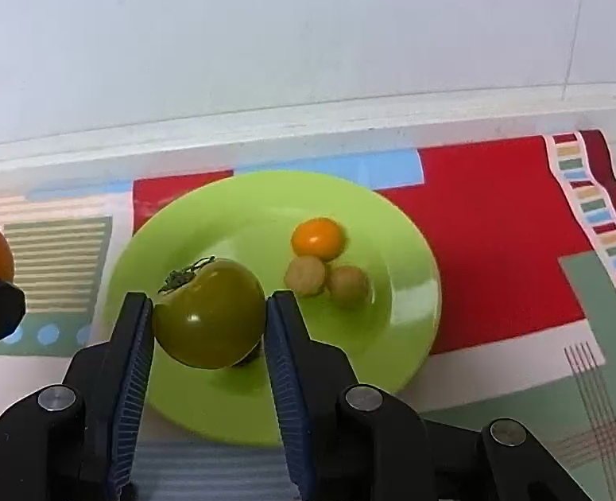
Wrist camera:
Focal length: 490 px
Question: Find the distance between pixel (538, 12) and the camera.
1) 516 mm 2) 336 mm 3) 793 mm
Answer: 2) 336 mm

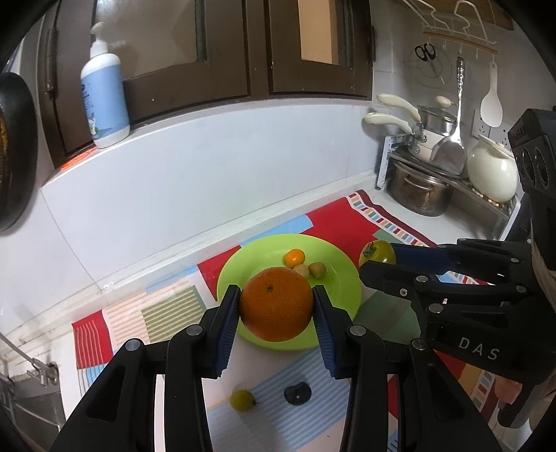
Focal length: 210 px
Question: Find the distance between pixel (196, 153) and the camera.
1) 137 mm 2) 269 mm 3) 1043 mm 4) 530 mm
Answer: 2) 269 mm

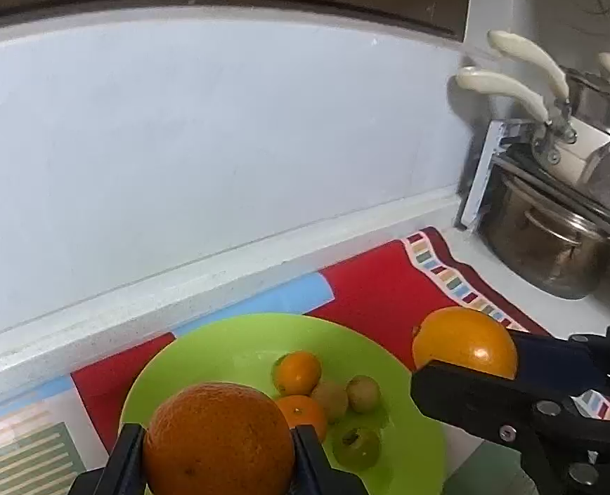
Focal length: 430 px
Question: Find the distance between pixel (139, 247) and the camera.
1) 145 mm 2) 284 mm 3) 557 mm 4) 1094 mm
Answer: 2) 284 mm

